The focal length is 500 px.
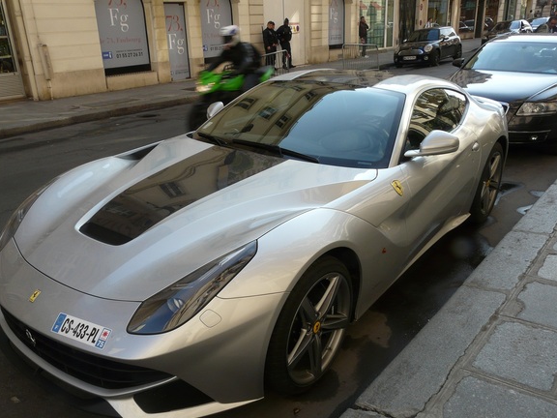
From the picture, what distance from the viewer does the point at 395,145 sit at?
3297mm

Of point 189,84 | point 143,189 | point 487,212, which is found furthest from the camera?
point 189,84

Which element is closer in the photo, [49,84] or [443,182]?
[443,182]

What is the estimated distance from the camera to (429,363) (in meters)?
2.70

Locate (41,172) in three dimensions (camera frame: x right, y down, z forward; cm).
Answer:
(-337, -51, 696)

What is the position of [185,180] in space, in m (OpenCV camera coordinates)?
(-0.58, -0.18, 3.06)

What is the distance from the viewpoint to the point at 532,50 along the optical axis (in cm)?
820

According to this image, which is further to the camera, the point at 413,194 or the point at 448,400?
the point at 413,194

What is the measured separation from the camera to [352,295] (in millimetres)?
2828

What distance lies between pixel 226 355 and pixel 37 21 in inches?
560

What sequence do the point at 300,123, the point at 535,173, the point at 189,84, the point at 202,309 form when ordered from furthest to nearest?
the point at 189,84, the point at 535,173, the point at 300,123, the point at 202,309

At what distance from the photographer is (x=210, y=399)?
217 centimetres

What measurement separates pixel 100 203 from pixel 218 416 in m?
1.39

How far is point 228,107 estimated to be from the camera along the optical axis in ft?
13.6

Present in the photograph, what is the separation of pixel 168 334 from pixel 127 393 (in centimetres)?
33

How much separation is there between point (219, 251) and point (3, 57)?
1422 cm

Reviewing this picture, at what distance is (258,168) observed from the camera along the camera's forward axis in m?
3.12

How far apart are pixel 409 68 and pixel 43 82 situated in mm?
15059

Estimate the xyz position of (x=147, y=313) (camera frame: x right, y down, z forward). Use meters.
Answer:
(-0.55, 0.44, 2.08)

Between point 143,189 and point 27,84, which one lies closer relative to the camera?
point 143,189

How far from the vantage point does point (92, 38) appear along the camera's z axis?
48.4 ft

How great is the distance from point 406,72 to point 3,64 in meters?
14.7

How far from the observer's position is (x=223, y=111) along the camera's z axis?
4104mm
